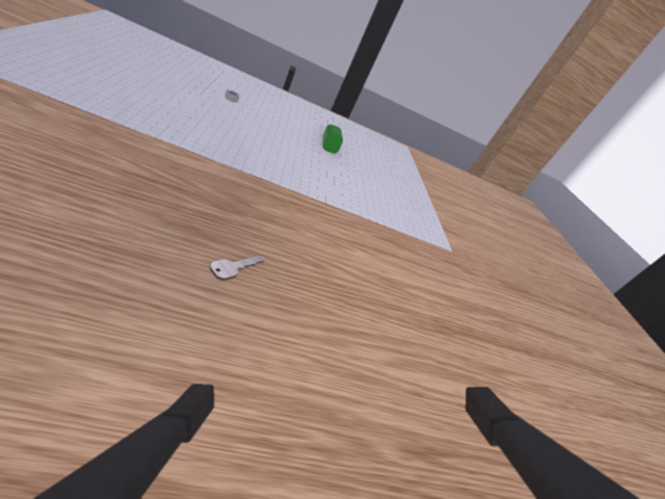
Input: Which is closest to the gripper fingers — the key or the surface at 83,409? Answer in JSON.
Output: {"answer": "surface at 83,409"}
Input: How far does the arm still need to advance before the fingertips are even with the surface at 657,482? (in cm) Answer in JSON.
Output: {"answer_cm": 21.4}
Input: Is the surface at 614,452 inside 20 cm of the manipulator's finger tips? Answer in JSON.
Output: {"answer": false}
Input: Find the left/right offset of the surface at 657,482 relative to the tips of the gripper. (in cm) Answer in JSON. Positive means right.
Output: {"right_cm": 28.8}
